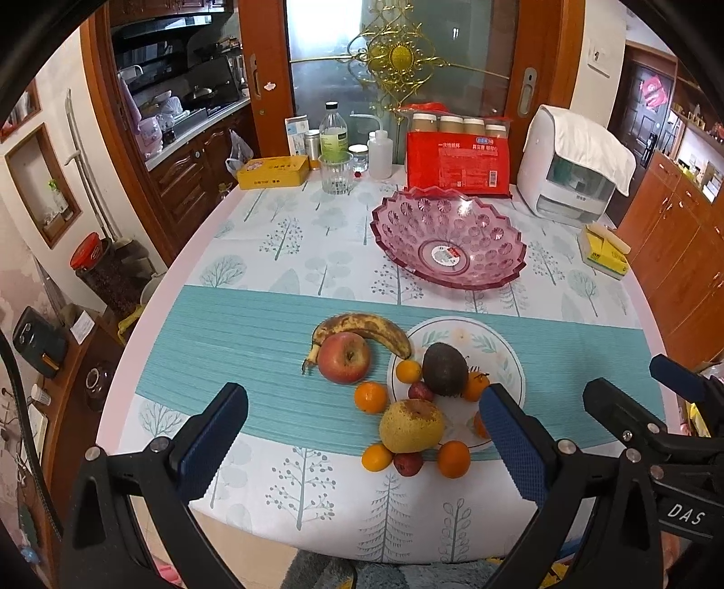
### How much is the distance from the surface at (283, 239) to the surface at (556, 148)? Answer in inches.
approximately 24.6 in

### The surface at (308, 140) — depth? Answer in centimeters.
approximately 65.3 cm

